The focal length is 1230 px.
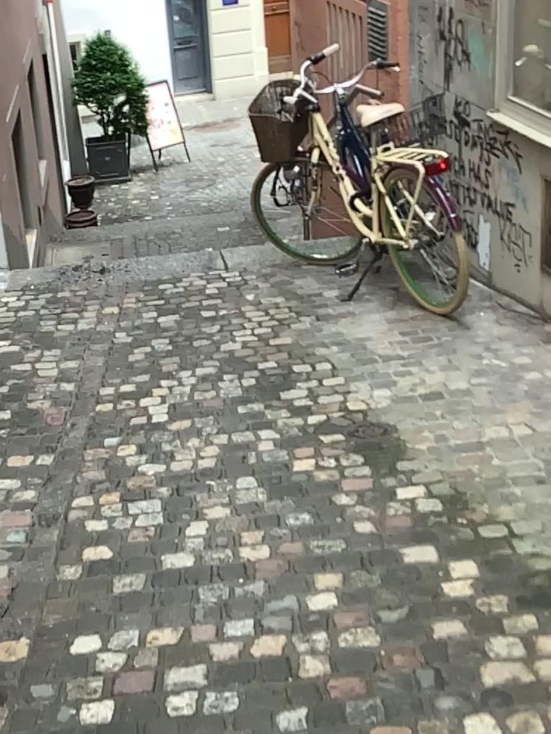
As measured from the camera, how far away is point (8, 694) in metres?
2.95

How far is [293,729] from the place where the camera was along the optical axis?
2738mm

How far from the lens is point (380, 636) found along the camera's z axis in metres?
3.08

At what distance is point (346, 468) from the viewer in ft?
13.5

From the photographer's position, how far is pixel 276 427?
14.8 ft

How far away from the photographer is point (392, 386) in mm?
4767

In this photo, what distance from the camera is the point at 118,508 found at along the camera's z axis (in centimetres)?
395

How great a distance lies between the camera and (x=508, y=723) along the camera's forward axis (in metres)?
2.69

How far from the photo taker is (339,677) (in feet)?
9.58
